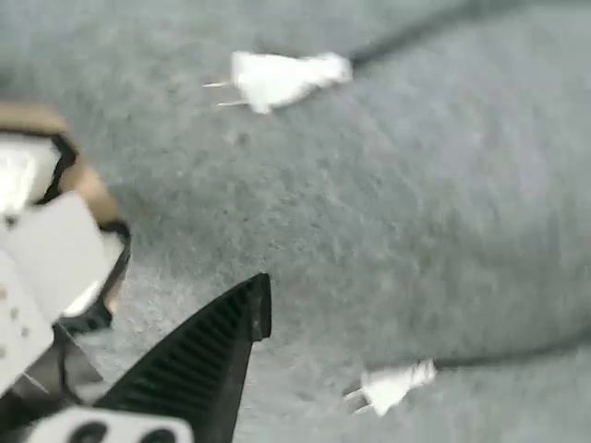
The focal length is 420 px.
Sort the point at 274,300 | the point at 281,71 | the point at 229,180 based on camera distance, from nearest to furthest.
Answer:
the point at 281,71 < the point at 229,180 < the point at 274,300

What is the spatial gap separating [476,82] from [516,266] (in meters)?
0.086

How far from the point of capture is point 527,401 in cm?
22.6

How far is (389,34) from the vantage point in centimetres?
16.0

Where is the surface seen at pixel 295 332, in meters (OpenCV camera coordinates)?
(-0.005, 0.062, 0.234)

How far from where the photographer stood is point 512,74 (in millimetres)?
158

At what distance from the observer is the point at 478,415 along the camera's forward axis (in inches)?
9.29

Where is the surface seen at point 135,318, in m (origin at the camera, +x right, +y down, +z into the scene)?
(-0.102, 0.059, 0.252)

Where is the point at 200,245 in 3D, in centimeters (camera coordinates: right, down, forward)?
(-5.4, 1.2, 21.9)

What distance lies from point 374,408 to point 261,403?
7.1cm

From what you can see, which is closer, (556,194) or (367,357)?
(556,194)

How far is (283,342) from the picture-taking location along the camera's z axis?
9.42 inches

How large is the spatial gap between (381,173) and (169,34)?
107 mm

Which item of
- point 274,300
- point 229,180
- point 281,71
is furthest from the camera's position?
point 274,300

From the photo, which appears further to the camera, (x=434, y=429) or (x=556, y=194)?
(x=434, y=429)

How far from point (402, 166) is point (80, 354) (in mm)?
241

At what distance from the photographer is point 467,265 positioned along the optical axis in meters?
0.196

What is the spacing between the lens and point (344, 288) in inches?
8.46

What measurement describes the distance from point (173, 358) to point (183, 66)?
0.430 ft

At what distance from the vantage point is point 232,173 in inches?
7.78

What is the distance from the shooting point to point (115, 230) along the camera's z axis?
0.736ft

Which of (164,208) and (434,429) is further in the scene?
(434,429)

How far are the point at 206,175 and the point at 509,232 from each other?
0.142 metres
